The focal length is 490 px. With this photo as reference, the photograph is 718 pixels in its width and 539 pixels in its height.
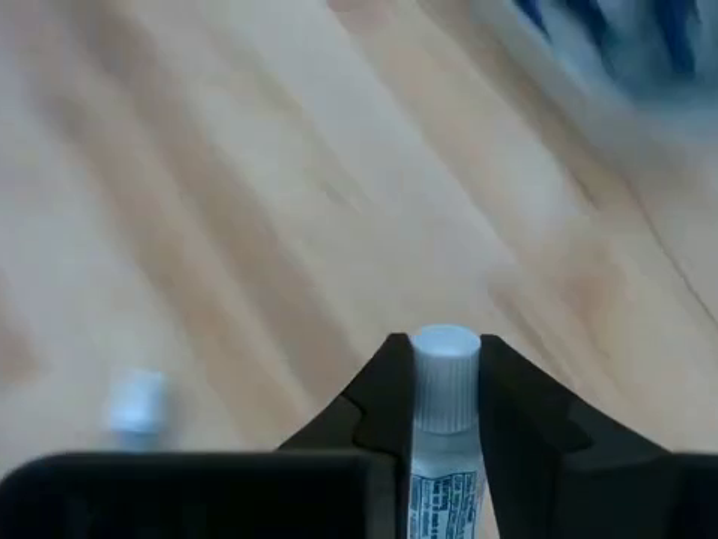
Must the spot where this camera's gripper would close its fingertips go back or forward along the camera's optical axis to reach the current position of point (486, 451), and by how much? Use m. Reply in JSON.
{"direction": "back", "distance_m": 0.021}

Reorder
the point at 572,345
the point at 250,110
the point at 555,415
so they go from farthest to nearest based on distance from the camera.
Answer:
the point at 250,110 → the point at 572,345 → the point at 555,415

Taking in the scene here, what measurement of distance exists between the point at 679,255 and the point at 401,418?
0.201m

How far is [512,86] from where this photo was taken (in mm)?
230

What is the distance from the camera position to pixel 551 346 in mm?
224

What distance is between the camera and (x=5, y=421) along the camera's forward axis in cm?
31.7

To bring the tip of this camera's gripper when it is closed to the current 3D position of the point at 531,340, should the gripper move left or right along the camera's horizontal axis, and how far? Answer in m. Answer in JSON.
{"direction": "right", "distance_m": 0.064}

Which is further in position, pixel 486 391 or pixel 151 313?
pixel 151 313

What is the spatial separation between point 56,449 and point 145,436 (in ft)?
0.217

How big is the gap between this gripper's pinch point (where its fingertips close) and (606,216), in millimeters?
153

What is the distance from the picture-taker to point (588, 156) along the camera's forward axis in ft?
0.723

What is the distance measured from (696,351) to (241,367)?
0.225 meters

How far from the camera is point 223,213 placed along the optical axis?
0.273 meters

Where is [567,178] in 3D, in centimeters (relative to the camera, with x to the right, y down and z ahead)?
(9.9, -4.3, 22.3)

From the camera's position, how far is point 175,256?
0.924 ft

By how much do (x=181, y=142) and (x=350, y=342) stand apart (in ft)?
0.485

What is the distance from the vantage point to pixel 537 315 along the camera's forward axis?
22.6 cm

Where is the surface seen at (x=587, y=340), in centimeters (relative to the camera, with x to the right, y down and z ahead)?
(10.8, 3.4, 22.0)

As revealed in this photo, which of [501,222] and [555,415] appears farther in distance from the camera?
[501,222]

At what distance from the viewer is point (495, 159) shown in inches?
9.14

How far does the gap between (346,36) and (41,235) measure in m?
0.222

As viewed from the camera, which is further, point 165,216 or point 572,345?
point 165,216

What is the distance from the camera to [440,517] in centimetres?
10.1

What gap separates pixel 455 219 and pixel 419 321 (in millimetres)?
54

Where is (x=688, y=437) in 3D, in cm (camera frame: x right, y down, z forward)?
(15.0, 7.7, 20.7)

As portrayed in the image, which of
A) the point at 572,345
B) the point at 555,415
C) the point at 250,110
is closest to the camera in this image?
the point at 555,415

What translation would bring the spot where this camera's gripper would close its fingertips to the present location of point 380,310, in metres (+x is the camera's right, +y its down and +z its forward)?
(-0.008, 0.002, 0.139)
